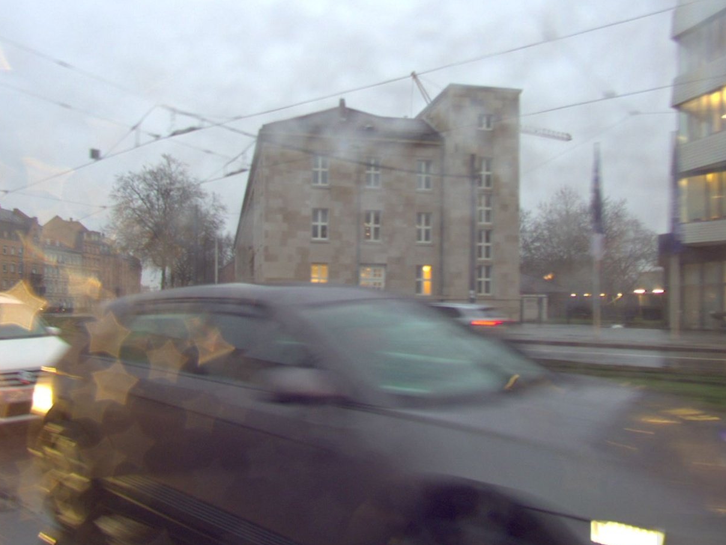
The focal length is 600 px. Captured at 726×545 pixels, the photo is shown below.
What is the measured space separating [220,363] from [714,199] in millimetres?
34624

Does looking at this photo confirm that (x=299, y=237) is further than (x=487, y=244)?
No

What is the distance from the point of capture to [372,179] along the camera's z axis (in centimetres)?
4068

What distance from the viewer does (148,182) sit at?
63.8 m

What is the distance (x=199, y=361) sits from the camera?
13.5 feet

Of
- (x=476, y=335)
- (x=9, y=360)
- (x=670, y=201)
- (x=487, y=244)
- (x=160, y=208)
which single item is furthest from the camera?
(x=160, y=208)

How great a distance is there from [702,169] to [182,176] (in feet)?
171

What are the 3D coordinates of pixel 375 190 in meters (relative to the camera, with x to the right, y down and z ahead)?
(0.82, -5.33, 40.64)

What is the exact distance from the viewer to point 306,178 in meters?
39.4

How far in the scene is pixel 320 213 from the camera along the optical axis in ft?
131

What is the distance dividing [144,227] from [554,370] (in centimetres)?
7227

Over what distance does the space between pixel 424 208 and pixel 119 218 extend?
37.3 meters

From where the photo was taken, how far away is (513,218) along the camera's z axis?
1619 inches

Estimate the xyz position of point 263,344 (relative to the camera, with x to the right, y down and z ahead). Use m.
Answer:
(-0.57, 0.40, 3.42)

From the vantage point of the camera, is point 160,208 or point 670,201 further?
point 160,208

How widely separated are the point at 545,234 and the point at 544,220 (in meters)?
3.91

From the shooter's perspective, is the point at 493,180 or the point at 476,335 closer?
the point at 476,335

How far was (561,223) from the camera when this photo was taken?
6838 centimetres

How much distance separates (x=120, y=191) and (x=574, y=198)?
50.5m

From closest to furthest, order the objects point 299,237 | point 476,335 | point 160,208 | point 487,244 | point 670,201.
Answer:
1. point 476,335
2. point 670,201
3. point 299,237
4. point 487,244
5. point 160,208

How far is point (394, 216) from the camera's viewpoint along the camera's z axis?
134 feet

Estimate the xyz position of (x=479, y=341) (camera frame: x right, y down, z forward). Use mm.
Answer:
(687, 397, 3578)

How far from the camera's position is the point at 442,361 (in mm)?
3838
